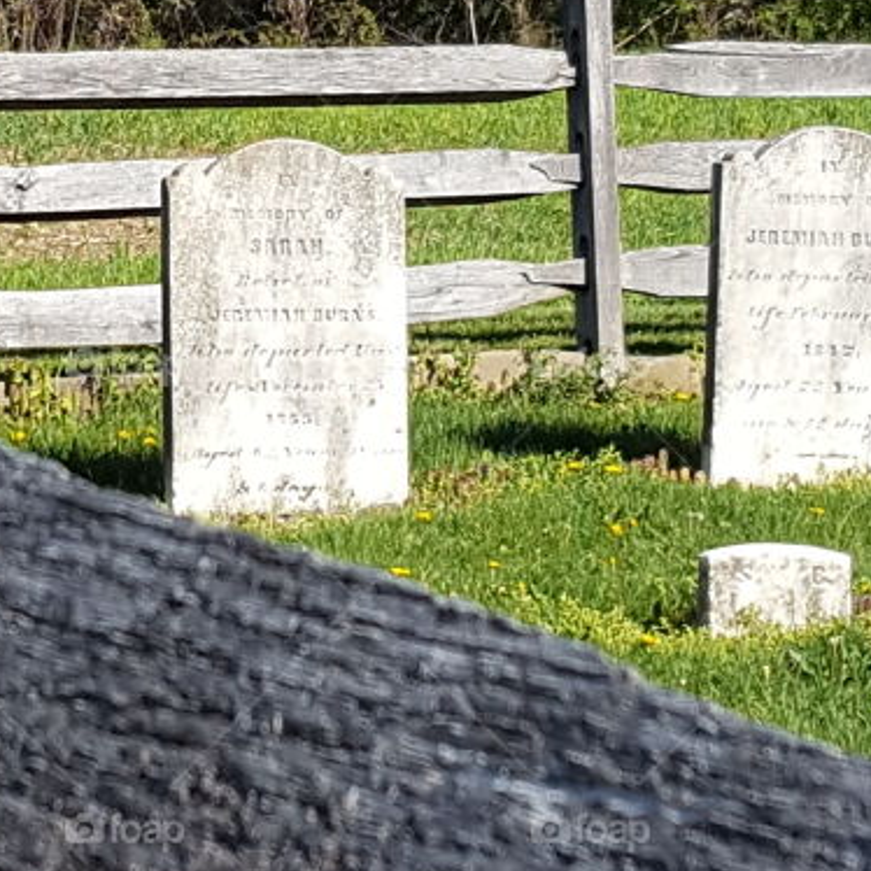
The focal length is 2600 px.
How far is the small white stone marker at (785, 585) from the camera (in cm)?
646.9
